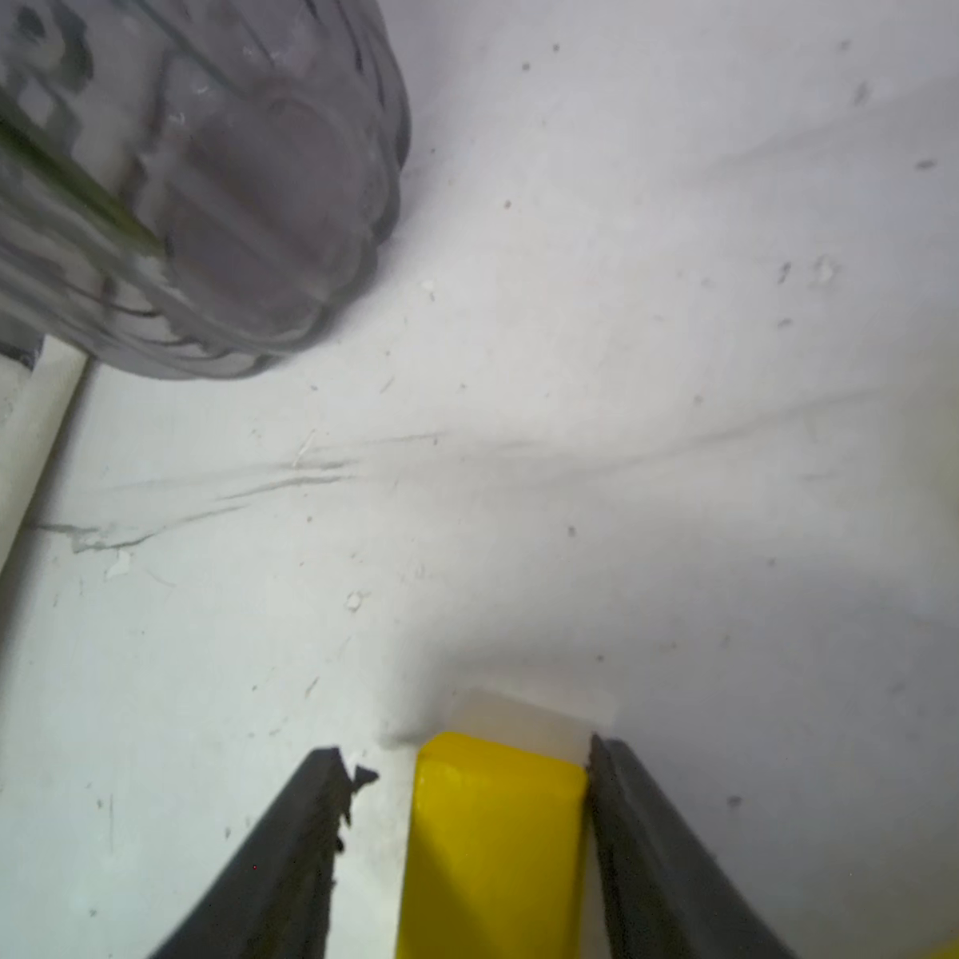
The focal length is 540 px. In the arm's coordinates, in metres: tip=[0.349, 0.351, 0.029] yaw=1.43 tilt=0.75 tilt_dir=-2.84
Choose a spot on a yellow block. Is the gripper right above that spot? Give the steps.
Yellow block: at (494, 848)
Where the gripper would land: (465, 779)
Gap right in the image ≈ 0.008 m
Gap up in the image ≈ -0.007 m
Image right, in the arm's axes = (cos(yaw), sin(yaw)) = (cos(1.43), sin(1.43)) = (0.140, 0.990)
Image up, in the arm's axes = (-sin(yaw), cos(yaw)) = (-0.990, 0.140)
Move = gap right × image right + gap up × image up = 0.008 × (0.140, 0.990) + (-0.007) × (-0.990, 0.140) = (0.008, 0.007) m
New position = tip + move = (0.349, 0.351) + (0.008, 0.007) = (0.357, 0.358) m
Distance to move = √(0.008² + 0.007²) = 0.011 m
Lined up (within 0.02 m)? 0.011 < 0.02, so yes
